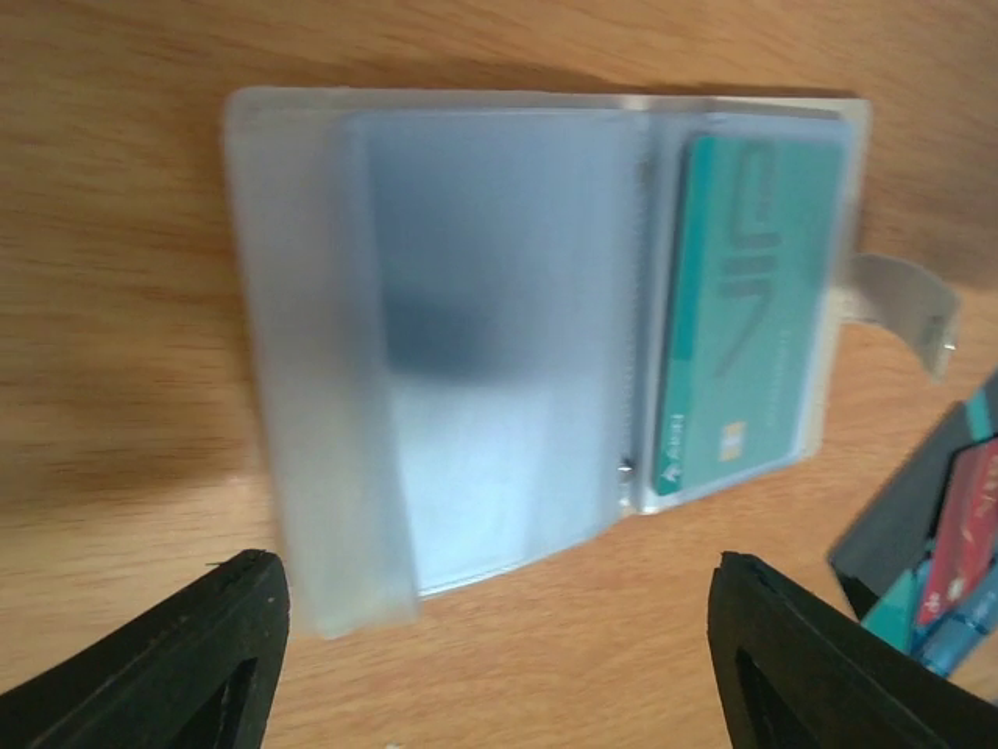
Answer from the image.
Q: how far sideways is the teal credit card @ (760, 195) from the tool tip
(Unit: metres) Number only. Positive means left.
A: -0.061
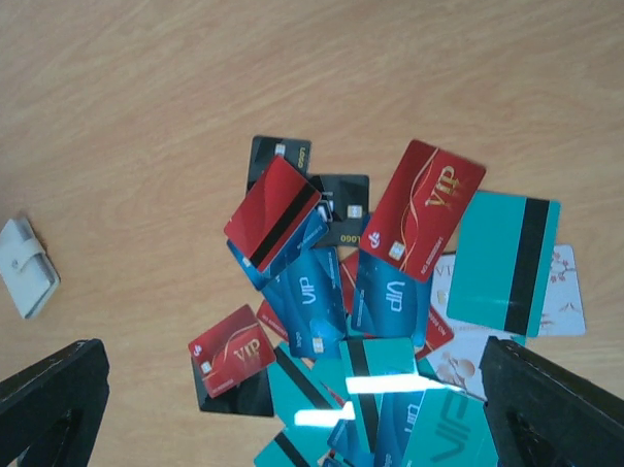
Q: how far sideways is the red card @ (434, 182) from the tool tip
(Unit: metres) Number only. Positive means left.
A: -0.094
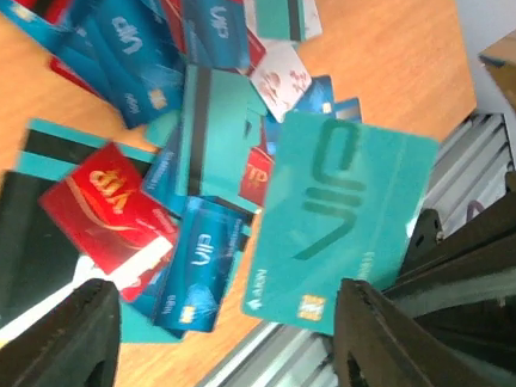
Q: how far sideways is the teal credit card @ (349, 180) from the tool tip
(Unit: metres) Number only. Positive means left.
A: -0.044
